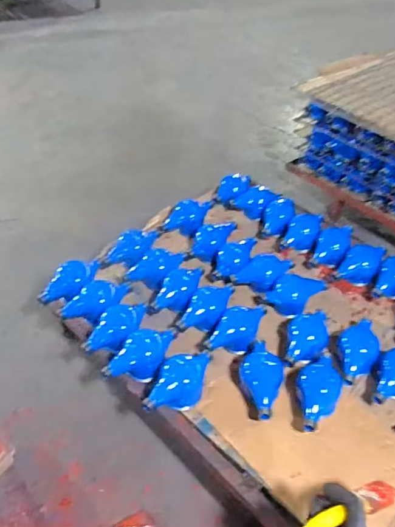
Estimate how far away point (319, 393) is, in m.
0.822
